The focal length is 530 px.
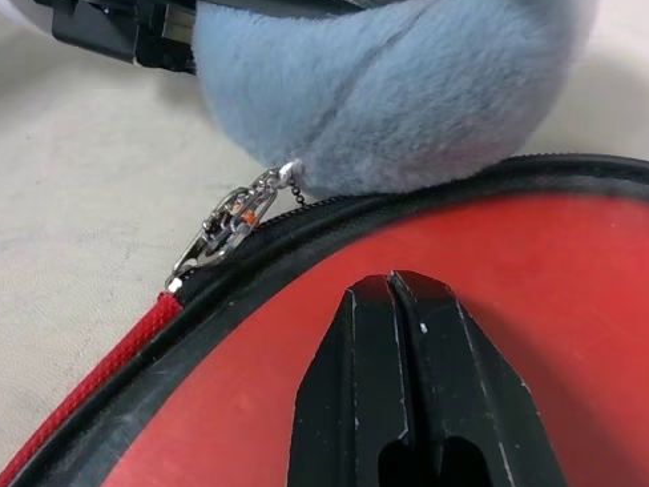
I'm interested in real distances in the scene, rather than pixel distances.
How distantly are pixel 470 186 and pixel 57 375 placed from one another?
0.10m

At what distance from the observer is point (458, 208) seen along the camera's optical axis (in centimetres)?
10.8

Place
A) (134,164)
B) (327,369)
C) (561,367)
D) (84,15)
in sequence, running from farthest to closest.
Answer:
(134,164), (84,15), (561,367), (327,369)

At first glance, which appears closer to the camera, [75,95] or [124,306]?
[124,306]

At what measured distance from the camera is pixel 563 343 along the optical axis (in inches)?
3.76

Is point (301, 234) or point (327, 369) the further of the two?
point (301, 234)

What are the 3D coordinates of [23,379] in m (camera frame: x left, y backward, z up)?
(0.072, -0.125, -0.033)

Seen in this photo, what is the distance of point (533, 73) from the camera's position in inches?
3.49

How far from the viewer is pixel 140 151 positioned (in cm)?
16.4

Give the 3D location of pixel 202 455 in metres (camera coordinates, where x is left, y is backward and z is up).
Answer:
(0.022, -0.093, -0.038)

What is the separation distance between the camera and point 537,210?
108 millimetres

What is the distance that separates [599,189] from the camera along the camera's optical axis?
4.32 inches

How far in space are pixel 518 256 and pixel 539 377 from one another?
24 millimetres

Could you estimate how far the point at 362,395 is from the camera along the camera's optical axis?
65mm

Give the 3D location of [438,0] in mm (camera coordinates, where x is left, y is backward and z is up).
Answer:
(-18, -84, 39)

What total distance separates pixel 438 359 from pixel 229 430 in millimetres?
45

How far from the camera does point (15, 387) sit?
12.4 cm

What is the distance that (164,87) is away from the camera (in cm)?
18.0

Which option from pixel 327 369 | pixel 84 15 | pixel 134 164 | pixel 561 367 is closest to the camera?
pixel 327 369

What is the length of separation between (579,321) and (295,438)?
0.06m

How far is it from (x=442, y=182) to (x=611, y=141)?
5.8 cm

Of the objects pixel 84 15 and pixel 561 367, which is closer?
pixel 561 367
